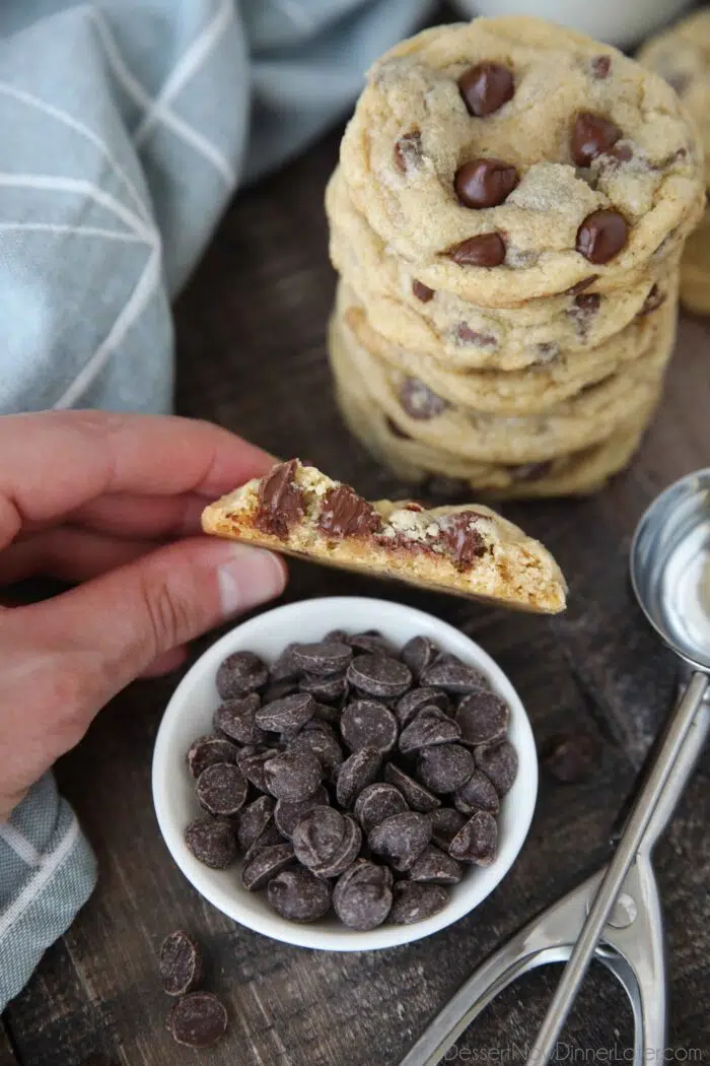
dist the white ceramic bowl at column 271, row 644 to the bowl of chocolate chips at column 344, row 773 = 4.5 cm
the bowl of chocolate chips at column 344, row 773 span across = 8.9 cm
the bowl of chocolate chips at column 344, row 773 camera distance = 35.0 cm
width (the white ceramic bowl at column 271, row 644) = 9.0 cm
